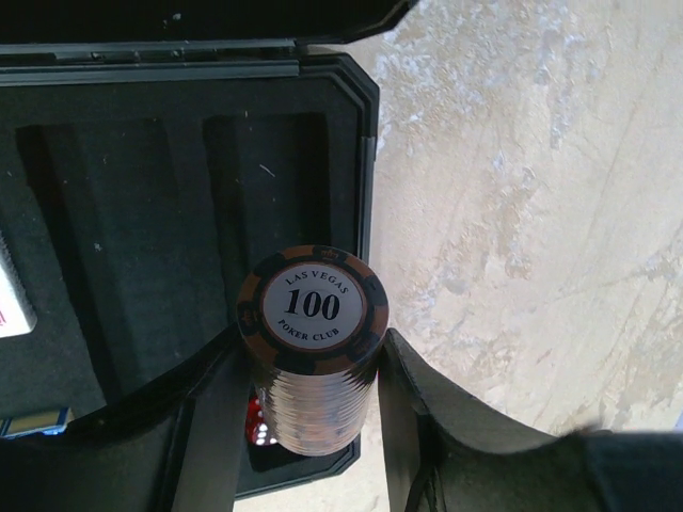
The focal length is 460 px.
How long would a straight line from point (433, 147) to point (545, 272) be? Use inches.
4.9
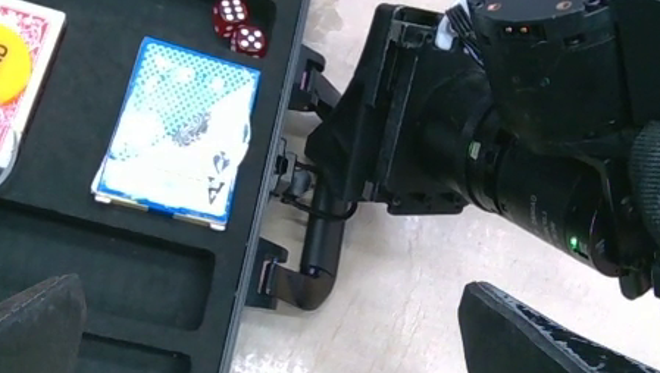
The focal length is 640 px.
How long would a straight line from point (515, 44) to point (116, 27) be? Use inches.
9.0
